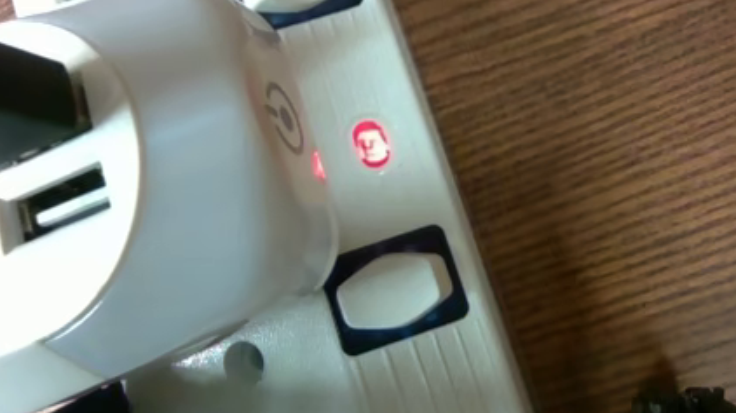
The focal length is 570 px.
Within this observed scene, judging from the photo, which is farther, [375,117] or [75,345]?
[375,117]

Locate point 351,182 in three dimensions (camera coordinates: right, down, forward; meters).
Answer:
(-0.002, -0.004, 0.091)

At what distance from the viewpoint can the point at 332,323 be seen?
0.089 metres

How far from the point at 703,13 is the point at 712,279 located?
48 millimetres

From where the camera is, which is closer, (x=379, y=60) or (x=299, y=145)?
(x=299, y=145)

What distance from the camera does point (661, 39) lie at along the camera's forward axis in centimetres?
9.9

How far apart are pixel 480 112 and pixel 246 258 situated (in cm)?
6.1

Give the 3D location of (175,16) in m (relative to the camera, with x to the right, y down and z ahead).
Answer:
(-0.021, -0.021, 0.064)

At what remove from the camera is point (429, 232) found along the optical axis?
90 millimetres

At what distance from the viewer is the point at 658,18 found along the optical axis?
0.325 ft

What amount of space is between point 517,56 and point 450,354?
2.24 inches

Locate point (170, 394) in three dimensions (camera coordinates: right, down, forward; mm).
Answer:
(-33, 31, 96)

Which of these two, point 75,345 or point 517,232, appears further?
point 517,232

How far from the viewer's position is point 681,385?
95 mm

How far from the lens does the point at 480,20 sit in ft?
0.357

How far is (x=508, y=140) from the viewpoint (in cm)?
10.6

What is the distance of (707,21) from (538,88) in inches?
1.24

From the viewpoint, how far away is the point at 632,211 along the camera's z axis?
9.9 centimetres

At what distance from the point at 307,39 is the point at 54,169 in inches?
1.81

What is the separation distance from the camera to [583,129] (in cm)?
10.2

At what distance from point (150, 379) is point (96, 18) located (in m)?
0.060
